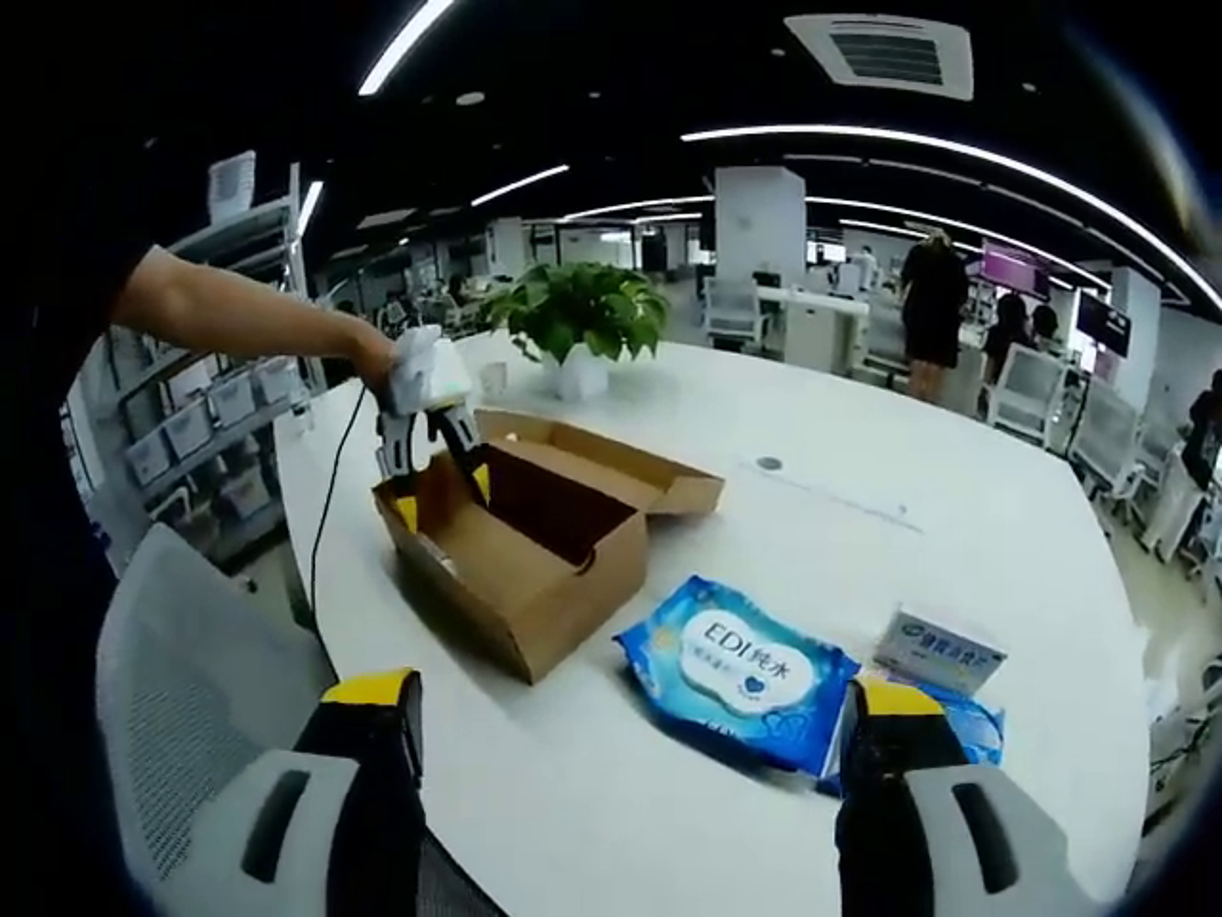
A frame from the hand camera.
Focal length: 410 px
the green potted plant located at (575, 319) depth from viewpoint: 71 centimetres
